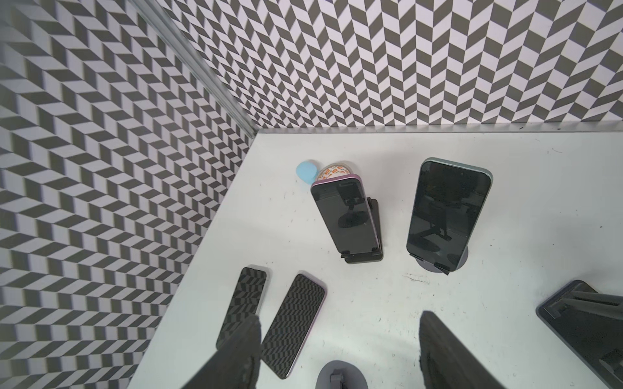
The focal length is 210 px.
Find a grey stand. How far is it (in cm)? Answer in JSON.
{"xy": [340, 376], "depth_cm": 31.8}
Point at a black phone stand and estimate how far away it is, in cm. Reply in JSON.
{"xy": [375, 255], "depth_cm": 37.3}
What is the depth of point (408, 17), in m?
0.320
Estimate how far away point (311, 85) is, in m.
0.473
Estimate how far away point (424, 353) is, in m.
0.084
